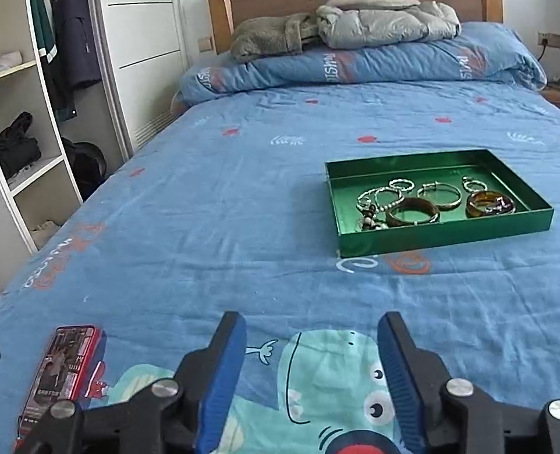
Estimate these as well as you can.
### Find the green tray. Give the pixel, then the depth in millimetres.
x=446, y=235, 394 millimeters

